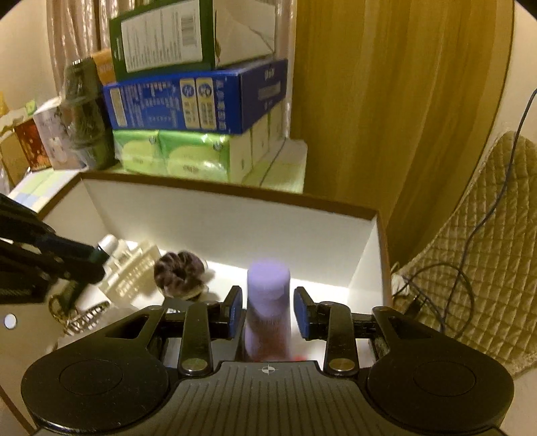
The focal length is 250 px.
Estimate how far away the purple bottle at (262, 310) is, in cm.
13.4
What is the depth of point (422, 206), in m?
0.574
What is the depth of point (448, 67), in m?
0.323
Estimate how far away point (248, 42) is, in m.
0.312
